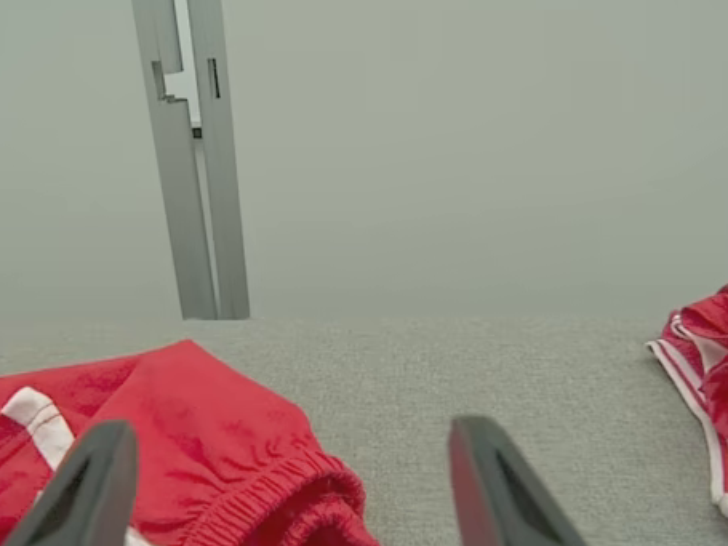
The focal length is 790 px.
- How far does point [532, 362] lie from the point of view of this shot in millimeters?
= 451
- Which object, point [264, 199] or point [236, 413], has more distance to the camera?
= point [264, 199]
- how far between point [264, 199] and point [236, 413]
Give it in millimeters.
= 531
